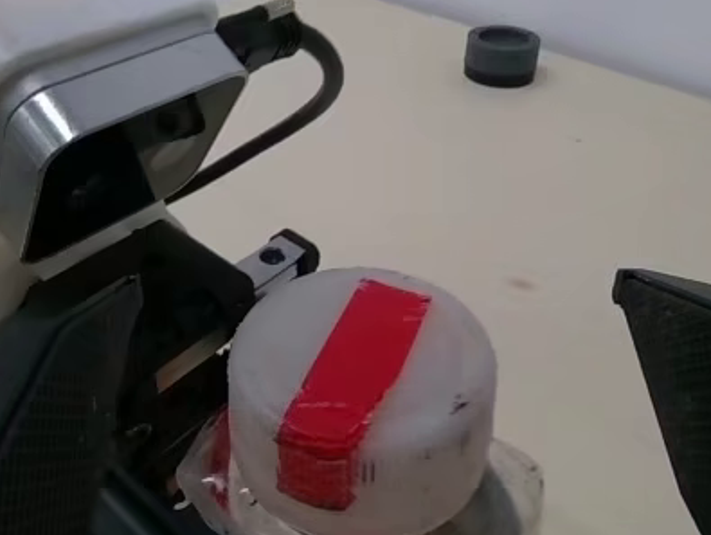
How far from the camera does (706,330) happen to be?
0.085 meters

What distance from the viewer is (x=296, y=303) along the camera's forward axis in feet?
0.373

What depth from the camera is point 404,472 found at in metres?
0.094

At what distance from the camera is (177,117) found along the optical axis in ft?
0.378

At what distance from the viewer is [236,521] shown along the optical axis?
111mm

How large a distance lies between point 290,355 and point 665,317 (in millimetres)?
50

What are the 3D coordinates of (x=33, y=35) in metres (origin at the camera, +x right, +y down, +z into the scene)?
(-0.047, -0.034, 0.098)

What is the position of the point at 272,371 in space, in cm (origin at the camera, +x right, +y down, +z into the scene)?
(-1.2, 1.5, 10.0)

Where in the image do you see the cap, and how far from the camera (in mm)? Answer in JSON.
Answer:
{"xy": [360, 400], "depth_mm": 95}

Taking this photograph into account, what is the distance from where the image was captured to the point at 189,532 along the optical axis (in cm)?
11.5

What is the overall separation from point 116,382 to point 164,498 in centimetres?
5.1

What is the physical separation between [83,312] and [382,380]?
40mm

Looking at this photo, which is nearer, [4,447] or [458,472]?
[4,447]

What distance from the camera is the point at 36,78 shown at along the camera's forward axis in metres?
0.098

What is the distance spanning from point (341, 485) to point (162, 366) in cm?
6.5

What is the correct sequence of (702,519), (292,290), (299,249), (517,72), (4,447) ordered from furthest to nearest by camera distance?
(517,72) > (299,249) > (292,290) > (702,519) > (4,447)

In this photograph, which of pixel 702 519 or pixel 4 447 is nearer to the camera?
pixel 4 447

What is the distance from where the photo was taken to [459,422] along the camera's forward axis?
0.096 m
